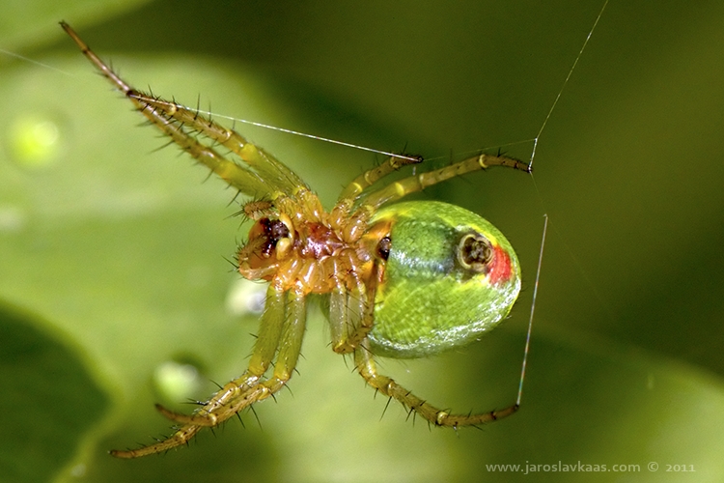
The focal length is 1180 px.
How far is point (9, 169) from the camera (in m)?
0.031
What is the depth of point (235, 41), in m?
0.037
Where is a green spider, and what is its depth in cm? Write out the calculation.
Location: (347, 266)
Edges: (61, 22), (489, 327)
Apparent size = √((489 − 61)² + (327 − 22)²) = 526 px
Real size ≈ 1.2 cm
Distance = focal length × real size ÷ apparent size = 1180 × 1.2 ÷ 526 = 2.7 cm
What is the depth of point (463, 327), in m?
0.025
